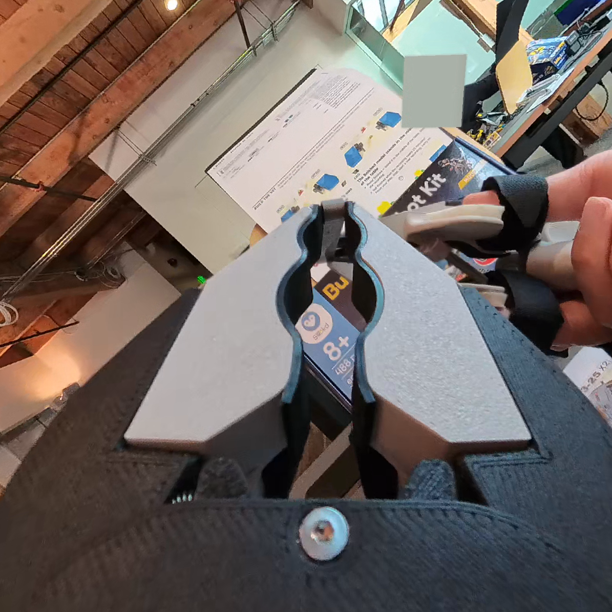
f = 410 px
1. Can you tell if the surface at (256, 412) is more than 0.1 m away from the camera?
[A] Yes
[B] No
[B] No
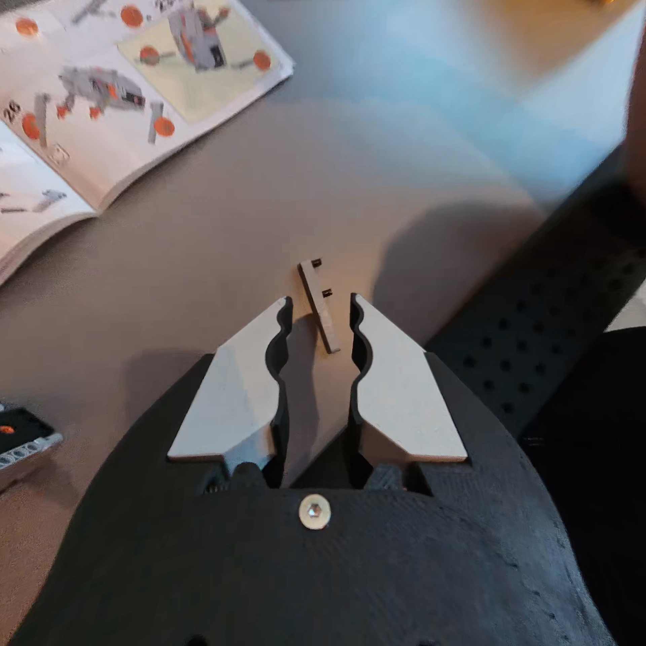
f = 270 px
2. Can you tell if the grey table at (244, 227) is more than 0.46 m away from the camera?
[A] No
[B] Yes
[A] No
